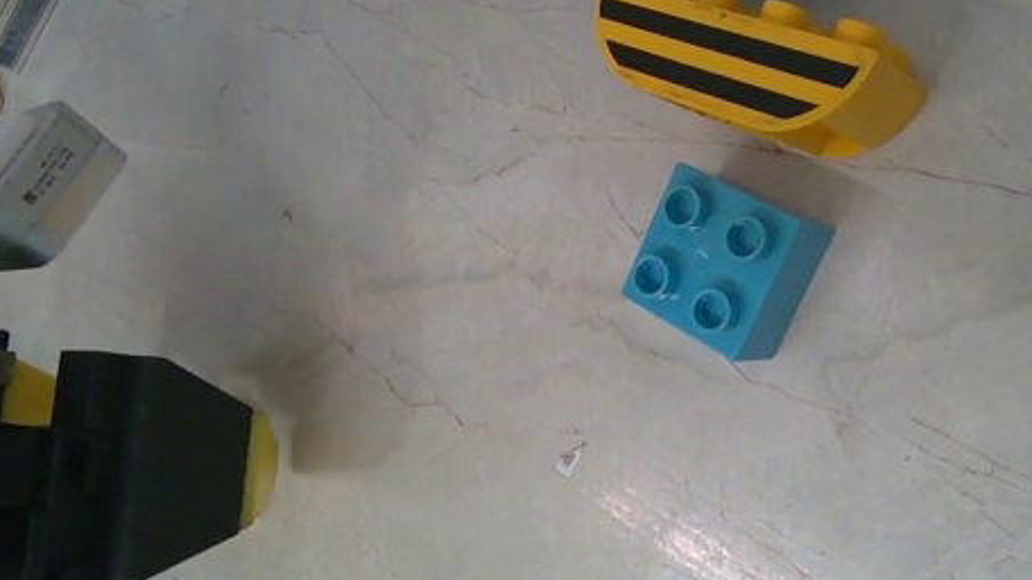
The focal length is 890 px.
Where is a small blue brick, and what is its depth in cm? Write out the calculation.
Position in the image: (723, 270)
Edge pixels: (648, 233), (799, 301)
Span in the image = sqrt((799 - 648)^2 + (301 - 233)^2) = 166 px
Real span: about 3.5 cm
Distance from the camera = focal length * real span / span in the image = 890 * 3.5 / 166 = 18.8 cm
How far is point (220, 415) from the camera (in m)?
0.247
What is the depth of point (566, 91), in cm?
22.9
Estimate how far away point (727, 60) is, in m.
0.168
